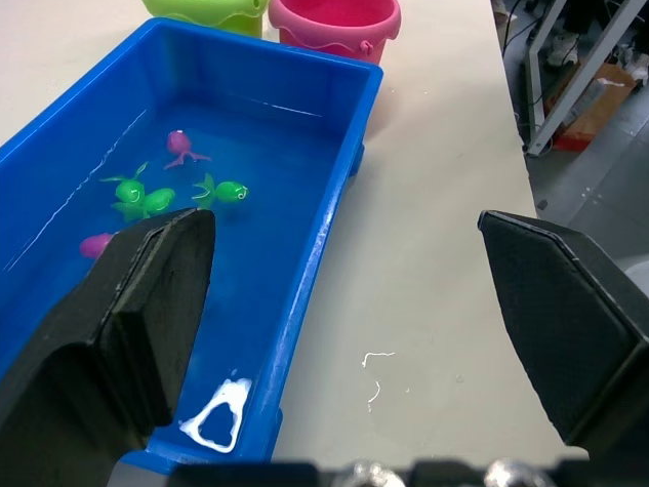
- Is the spot at (148, 425) nearer to the camera than the spot at (160, 201), or the other way round? Return JSON.
- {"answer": "spot at (148, 425)"}
- camera to the spot at (138, 39) distance pls
I need it in inches. Return JSON.
- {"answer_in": 11.4}
- In the actual world, the spot at (550, 262) is how far from the spot at (115, 447), in inches? Return JSON.
- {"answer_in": 3.2}
